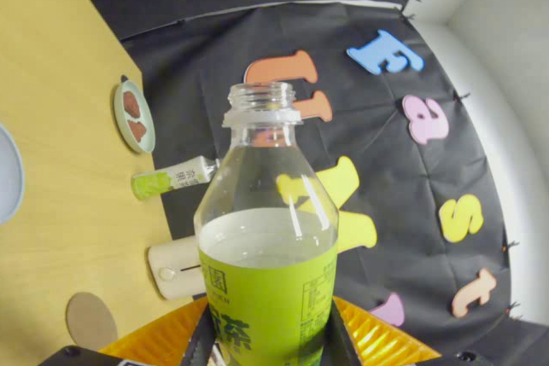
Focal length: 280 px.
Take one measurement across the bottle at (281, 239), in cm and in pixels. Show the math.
Actual span ≈ 5.4 cm
Edge pixels: (200, 254), (336, 230)
Span in the image = √((336 − 200)² + (254 − 230)²) = 138 px
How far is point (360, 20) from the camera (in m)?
1.007
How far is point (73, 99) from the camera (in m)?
0.396
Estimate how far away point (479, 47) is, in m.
1.051
